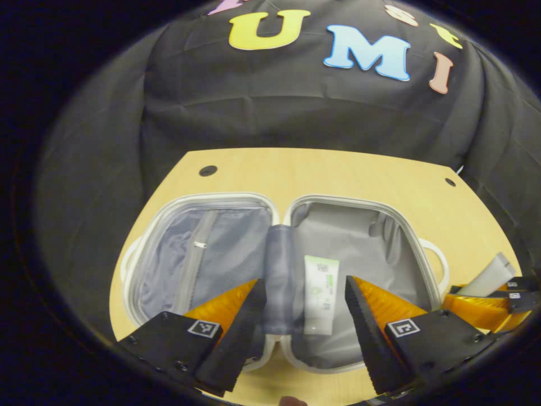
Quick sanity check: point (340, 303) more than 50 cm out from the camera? nope
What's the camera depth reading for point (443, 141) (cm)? about 60.2 cm
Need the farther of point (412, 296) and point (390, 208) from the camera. point (390, 208)
